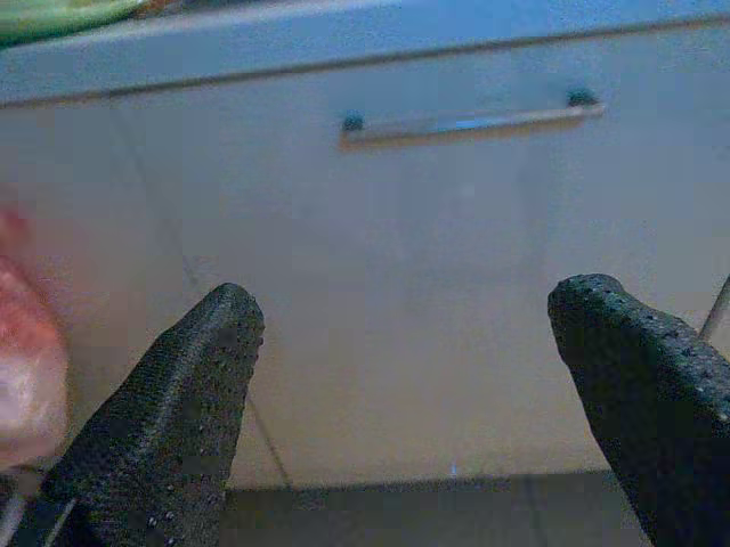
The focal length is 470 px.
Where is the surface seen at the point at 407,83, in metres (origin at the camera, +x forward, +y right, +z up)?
(0.343, 0.029, 0.141)

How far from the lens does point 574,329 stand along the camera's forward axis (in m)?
0.09

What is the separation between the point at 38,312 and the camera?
1.420ft

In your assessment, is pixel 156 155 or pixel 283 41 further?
pixel 156 155

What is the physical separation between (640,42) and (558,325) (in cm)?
32.9

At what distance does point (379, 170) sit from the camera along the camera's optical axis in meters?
0.39

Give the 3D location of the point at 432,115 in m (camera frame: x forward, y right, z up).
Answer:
(0.359, 0.050, 0.123)

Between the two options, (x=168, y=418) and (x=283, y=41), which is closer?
(x=168, y=418)

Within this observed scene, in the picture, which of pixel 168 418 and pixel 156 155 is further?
pixel 156 155

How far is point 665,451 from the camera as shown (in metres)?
0.06

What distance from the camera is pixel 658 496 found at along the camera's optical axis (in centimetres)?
6.6

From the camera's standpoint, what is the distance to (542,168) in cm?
39.2

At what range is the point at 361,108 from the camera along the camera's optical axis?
35.6cm

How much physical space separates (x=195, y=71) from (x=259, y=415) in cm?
45.9

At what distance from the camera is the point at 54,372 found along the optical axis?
0.42 meters

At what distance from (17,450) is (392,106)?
17.01 inches

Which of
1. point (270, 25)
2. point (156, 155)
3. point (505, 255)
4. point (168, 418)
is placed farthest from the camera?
point (505, 255)

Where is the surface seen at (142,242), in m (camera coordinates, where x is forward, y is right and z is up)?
(0.444, -0.219, 0.029)

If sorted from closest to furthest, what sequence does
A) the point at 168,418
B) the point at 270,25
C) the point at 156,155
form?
the point at 168,418
the point at 270,25
the point at 156,155

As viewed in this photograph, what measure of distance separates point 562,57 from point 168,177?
329 mm

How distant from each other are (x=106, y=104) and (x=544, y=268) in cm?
41.5

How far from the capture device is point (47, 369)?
1.374 feet

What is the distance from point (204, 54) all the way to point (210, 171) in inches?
3.78
